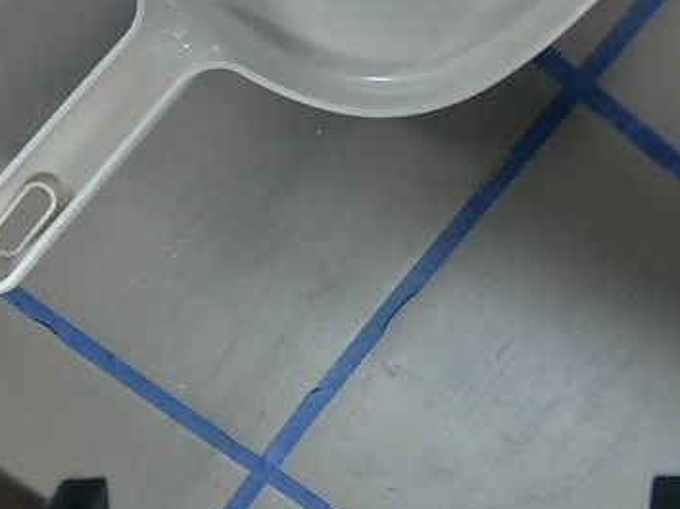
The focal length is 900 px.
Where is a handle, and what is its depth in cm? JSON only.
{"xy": [2, 235], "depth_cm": 32.9}
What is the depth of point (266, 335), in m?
0.43
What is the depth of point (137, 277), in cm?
42.5
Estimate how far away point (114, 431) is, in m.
0.44
